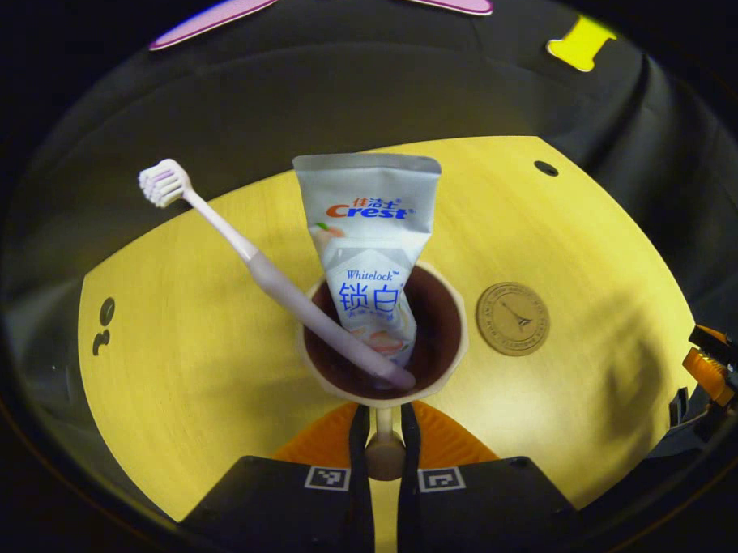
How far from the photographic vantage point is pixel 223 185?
322mm

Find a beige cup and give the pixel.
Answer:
[439,333]

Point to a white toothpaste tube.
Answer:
(369,232)

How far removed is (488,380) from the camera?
0.22 meters

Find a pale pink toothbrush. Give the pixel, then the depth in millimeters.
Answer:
[251,261], 91 millimeters

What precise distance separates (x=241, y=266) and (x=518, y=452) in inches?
15.30

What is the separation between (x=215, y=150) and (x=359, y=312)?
0.31 m

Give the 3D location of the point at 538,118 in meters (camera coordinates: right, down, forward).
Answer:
(0.346, -0.388, 0.361)

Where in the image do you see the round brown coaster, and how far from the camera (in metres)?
[513,319], 0.246 metres

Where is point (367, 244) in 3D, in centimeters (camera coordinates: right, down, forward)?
(-0.1, -1.3, 9.2)

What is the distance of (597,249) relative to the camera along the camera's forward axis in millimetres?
286

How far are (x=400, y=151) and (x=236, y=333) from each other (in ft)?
1.28

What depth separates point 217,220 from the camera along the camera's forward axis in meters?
0.09

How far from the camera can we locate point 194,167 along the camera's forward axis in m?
0.25

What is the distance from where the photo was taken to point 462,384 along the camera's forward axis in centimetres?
21.7

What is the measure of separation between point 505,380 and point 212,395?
0.30 meters

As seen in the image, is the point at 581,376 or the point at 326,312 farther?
the point at 581,376

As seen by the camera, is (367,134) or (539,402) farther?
(367,134)

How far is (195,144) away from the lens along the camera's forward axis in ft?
0.72

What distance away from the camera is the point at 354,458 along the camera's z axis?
0.07 meters

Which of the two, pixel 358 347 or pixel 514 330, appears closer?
pixel 358 347
